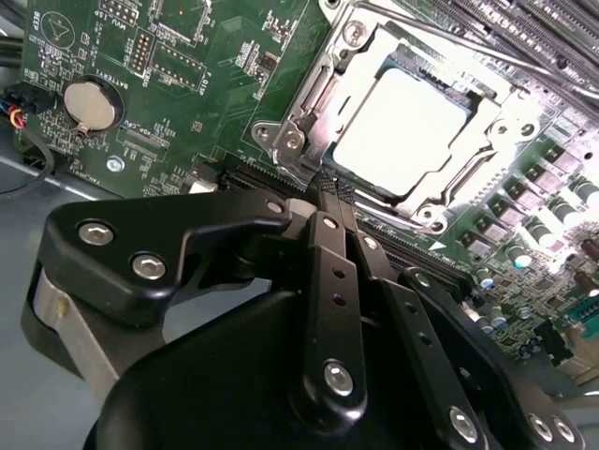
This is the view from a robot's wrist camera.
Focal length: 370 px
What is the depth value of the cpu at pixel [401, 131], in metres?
The cpu at pixel [401, 131] has a depth from the camera of 0.146m.

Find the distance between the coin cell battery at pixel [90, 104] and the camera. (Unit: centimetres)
Relative to the camera, the coin cell battery at pixel [90, 104] sits at a depth of 14.7cm.

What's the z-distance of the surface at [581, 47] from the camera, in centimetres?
In camera coordinates, the surface at [581, 47] has a depth of 13.2cm.

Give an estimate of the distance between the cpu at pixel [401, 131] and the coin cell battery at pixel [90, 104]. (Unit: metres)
In the real scene, the cpu at pixel [401, 131] and the coin cell battery at pixel [90, 104] are separated by 0.124m, point to point.

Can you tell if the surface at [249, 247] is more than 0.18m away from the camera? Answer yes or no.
No

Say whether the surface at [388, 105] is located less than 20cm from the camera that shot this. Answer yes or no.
Yes

